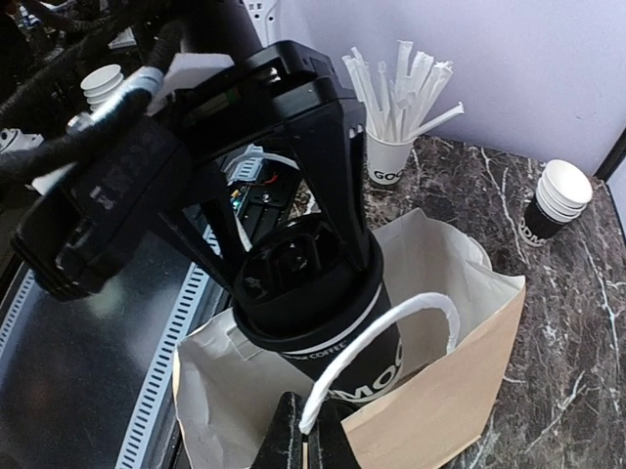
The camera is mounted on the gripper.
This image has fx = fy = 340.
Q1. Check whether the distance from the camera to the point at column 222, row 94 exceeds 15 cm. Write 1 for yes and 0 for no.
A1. 0

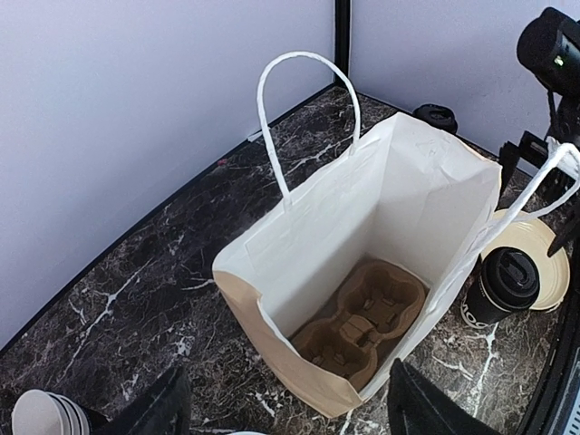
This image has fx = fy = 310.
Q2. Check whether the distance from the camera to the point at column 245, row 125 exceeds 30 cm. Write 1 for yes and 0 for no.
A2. 1

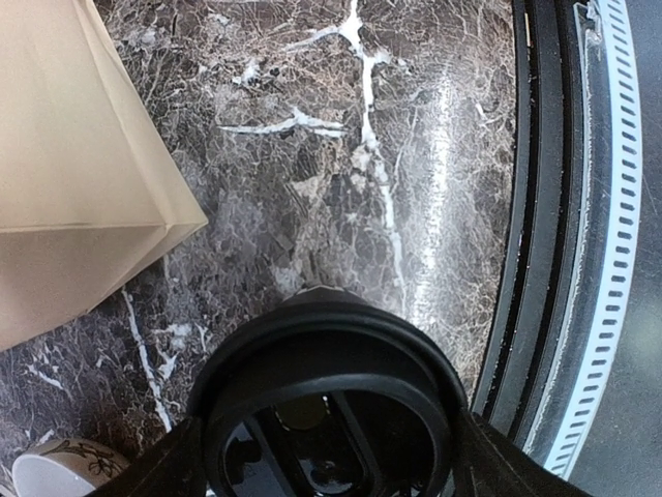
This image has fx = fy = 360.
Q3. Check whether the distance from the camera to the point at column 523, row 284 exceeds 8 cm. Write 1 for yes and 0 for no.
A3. 1

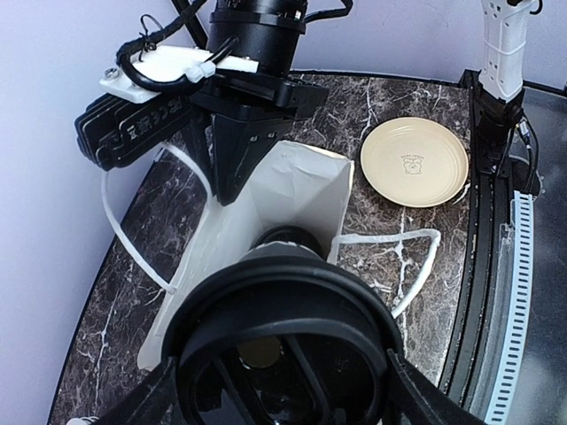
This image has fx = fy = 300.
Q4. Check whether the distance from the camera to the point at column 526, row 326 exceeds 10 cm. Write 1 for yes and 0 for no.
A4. 1

